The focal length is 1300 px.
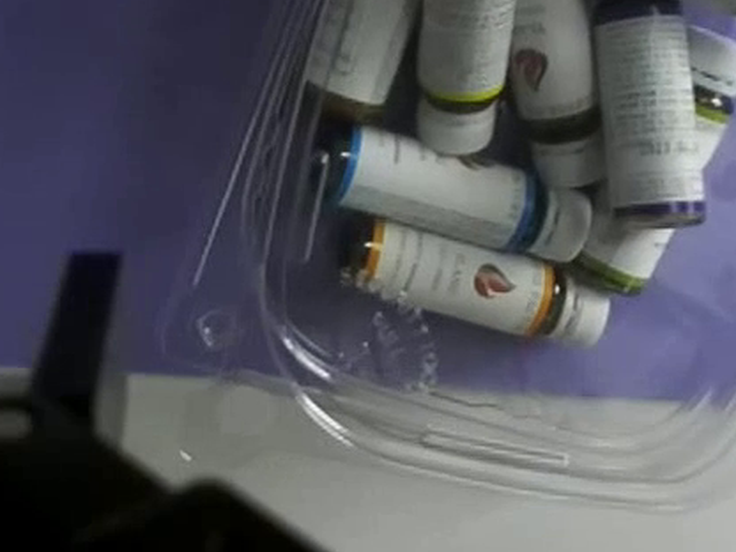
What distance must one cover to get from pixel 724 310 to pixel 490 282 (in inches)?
3.43

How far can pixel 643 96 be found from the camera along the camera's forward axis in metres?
0.351

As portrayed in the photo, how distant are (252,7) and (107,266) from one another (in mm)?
226

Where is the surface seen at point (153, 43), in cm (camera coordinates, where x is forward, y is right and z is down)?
(36.1, -6.1, -6.6)

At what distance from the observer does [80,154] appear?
0.370 m

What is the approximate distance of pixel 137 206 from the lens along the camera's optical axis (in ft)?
1.243

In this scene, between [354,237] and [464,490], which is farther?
[464,490]

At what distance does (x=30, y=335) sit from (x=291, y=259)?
8.3 centimetres

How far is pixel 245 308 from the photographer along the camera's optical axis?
1.303 ft

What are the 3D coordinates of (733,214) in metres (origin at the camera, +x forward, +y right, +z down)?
(0.407, 0.110, -0.019)

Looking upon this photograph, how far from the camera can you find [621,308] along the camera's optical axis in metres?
0.410

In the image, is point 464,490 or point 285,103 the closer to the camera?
point 285,103

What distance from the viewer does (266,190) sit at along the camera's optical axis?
0.383 meters

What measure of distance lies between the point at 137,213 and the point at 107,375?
0.816 feet

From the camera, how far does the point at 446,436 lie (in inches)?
16.77

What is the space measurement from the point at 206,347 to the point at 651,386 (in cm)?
14.2

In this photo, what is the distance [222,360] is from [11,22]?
0.401 ft

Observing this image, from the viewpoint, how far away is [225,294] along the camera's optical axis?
0.394 meters

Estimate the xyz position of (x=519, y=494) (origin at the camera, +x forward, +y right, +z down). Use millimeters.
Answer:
(440, 48, 71)

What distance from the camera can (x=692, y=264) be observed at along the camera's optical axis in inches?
16.13
